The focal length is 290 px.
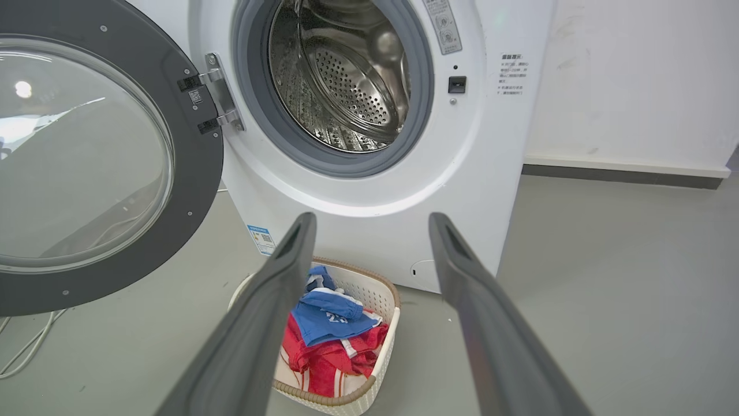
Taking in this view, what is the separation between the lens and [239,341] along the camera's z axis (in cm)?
6.4

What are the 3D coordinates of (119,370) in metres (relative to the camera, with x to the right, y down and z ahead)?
(-0.563, 0.375, 0.622)

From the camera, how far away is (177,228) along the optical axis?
511 millimetres

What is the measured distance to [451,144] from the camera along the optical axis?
0.43m

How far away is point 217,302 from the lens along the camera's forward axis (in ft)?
2.43

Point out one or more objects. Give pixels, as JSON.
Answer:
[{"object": "white cable", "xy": [33, 348]}]

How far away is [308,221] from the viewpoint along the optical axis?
10.3 centimetres

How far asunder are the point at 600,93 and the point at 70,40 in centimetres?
115.0

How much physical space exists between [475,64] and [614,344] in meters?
0.60

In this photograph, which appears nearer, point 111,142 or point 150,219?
point 111,142

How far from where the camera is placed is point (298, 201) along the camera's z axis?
61.2 cm

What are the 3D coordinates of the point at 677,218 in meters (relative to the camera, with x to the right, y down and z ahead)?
(0.880, 0.036, 0.764)

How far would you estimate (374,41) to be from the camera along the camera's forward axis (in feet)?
2.42

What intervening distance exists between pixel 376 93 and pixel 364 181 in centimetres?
39.5

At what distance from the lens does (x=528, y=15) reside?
0.30 m

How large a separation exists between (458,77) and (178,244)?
0.55 m

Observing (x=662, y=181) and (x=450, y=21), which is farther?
(x=662, y=181)
